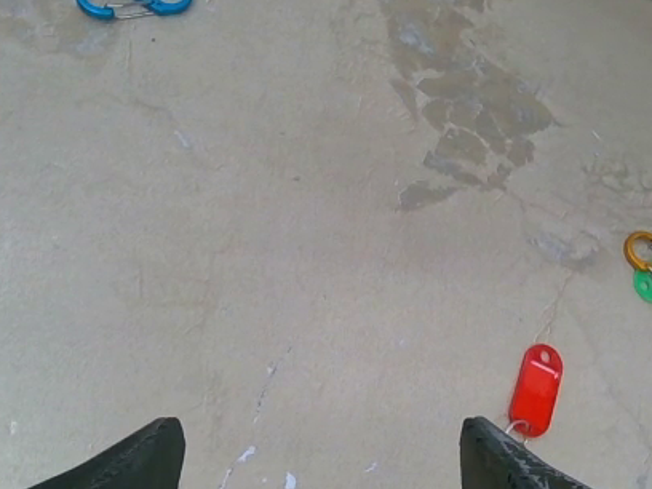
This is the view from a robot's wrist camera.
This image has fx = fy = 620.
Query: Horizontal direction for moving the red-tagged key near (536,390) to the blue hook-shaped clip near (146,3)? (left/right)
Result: Left.
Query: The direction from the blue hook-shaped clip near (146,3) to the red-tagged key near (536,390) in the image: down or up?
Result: Down.
